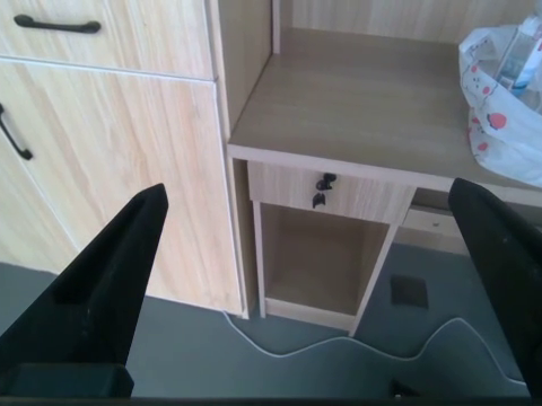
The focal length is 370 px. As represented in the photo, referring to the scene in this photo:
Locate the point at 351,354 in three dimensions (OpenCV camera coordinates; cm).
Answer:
(22.9, 43.1, 104.5)

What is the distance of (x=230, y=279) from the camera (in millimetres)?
918

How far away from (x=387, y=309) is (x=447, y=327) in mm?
177

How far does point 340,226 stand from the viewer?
117.8 centimetres

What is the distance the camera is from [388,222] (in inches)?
27.19

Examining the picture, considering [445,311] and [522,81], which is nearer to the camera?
[522,81]

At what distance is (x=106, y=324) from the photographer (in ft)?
0.284

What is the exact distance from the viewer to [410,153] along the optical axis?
1.995ft

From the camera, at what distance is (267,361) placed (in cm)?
103.6

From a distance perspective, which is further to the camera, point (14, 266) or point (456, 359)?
point (14, 266)

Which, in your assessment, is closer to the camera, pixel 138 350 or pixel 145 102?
pixel 145 102

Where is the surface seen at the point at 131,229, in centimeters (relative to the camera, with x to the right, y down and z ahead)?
(-4.0, 0.8, 10.7)

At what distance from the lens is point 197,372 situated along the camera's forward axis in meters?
1.018

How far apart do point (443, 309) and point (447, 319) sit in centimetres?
3.1

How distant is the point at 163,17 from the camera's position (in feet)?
1.589

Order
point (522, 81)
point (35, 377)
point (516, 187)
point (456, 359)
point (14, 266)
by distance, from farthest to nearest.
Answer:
point (14, 266) → point (456, 359) → point (522, 81) → point (516, 187) → point (35, 377)

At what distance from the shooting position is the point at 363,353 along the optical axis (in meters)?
1.047

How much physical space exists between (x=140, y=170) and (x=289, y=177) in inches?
11.06

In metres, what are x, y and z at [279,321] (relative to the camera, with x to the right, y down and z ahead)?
(0.026, 0.357, 1.106)

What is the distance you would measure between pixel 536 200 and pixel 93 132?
2.395 feet

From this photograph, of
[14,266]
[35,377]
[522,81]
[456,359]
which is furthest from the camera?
[14,266]

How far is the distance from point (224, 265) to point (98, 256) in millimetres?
795

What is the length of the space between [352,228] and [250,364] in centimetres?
50.8
